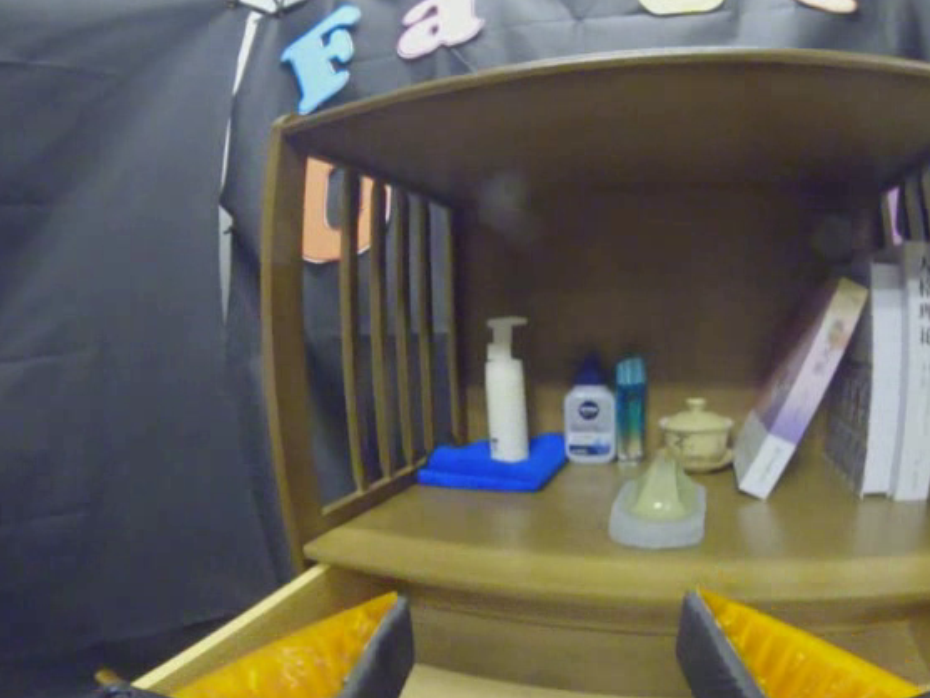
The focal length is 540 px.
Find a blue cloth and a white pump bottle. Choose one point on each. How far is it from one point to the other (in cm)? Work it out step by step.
Blue cloth: pixel (459, 468), depth ≈ 55.9 cm
White pump bottle: pixel (505, 368), depth ≈ 59.9 cm
Offset across the image ≈ 13.1 cm
Depth offset = 59.9 − 55.9 = 4.0 cm
Straight-line distance = √(offset across the image² + depth offset²) = √(13.1² + 4.0²) = 13.7 cm
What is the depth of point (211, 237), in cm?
102.9
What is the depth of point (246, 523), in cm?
111.4
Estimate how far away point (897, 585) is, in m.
0.28
